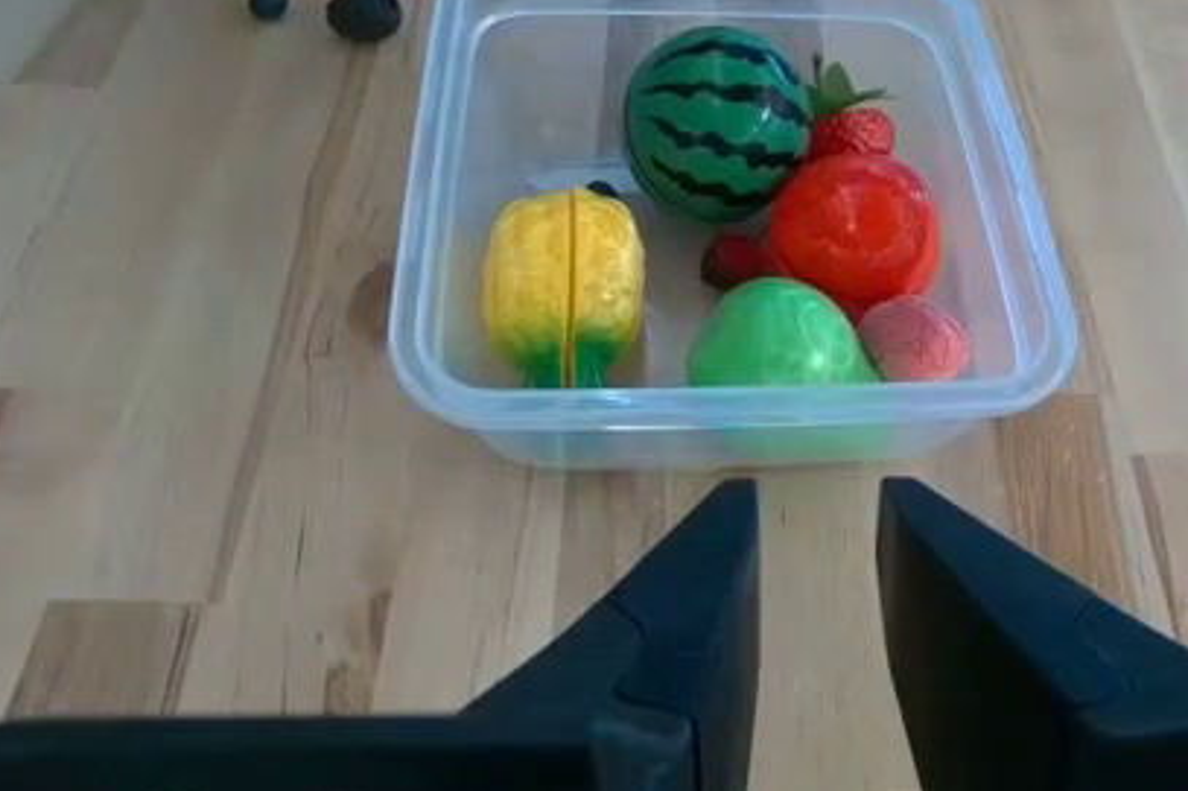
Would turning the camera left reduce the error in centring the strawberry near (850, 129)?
no
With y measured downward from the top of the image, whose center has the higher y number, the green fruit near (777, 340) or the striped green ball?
the green fruit
